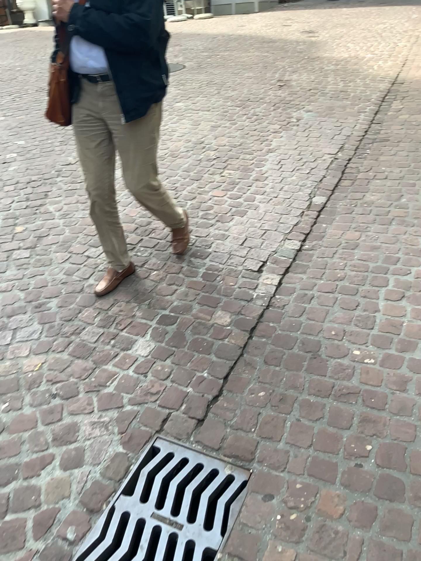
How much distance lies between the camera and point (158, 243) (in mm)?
2709

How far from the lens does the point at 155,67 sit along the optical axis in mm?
1940

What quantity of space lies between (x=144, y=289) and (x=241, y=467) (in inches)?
42.7

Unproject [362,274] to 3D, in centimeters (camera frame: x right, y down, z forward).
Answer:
(76, 0, 231)

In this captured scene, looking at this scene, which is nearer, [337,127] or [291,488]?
[291,488]

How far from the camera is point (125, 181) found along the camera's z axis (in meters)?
2.21

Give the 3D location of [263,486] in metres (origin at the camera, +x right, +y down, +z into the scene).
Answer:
(0.17, 0.67, 1.47)

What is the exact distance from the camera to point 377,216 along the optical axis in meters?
2.78

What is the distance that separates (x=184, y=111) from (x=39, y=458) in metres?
3.98

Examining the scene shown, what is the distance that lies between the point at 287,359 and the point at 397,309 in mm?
559

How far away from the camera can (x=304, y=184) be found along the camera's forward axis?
3.27m

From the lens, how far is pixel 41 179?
362 cm

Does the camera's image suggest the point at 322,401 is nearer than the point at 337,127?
Yes

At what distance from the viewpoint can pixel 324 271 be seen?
2.38 metres

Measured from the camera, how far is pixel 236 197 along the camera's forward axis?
315 centimetres

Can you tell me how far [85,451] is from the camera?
5.31 feet

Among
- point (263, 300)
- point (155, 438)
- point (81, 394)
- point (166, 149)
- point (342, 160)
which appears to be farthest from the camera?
point (166, 149)

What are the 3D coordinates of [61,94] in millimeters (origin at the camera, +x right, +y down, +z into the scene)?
(-662, -805, 2082)

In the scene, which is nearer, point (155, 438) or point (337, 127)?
point (155, 438)

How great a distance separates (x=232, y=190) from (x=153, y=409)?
1.88m

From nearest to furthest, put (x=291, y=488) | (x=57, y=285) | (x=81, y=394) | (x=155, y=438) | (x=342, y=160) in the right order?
1. (x=291, y=488)
2. (x=155, y=438)
3. (x=81, y=394)
4. (x=57, y=285)
5. (x=342, y=160)

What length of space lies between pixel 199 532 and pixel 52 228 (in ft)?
7.04

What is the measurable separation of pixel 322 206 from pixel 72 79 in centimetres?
168
